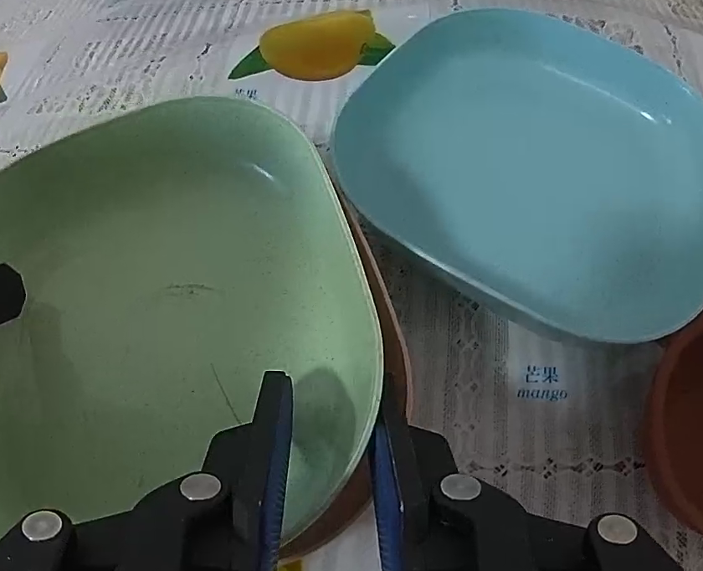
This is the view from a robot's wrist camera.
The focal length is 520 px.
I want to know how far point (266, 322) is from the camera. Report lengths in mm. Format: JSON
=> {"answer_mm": 144}
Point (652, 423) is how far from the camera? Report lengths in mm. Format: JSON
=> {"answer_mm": 117}
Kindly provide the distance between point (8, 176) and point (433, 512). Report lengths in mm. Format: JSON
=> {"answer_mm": 168}
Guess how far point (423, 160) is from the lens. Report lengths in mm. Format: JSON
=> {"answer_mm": 192}
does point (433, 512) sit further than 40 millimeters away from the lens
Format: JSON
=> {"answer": true}
